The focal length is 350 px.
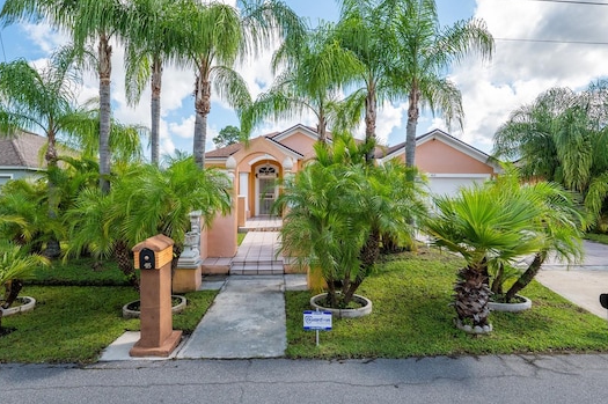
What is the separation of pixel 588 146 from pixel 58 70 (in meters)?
18.4

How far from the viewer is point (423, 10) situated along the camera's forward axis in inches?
377

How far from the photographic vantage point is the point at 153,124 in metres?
9.62

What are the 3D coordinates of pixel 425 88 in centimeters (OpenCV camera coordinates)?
(356, -336, 1035)

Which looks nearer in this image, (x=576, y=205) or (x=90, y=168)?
(x=576, y=205)

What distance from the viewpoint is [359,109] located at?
1096 cm

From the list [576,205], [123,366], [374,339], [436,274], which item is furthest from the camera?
[436,274]

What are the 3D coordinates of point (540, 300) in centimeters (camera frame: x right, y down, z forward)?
(457, 190, 712)

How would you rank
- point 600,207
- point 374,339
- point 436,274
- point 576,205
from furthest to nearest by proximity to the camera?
1. point 600,207
2. point 436,274
3. point 576,205
4. point 374,339

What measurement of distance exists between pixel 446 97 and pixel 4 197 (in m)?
11.7

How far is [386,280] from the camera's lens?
8104 mm

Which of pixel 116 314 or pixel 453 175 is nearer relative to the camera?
pixel 116 314

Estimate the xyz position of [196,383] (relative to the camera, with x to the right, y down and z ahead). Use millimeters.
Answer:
(-1269, 2125, 4084)

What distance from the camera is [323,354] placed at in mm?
4788

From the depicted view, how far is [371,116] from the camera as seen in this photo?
405 inches

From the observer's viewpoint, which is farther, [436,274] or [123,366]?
[436,274]

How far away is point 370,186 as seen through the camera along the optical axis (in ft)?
19.2

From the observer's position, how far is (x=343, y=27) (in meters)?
9.54

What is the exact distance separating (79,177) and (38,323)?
4.38 metres

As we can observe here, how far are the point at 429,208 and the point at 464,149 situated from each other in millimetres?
14245

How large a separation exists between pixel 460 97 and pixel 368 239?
6725 mm

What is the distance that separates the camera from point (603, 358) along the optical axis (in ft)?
16.2

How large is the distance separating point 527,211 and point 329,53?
19.2ft
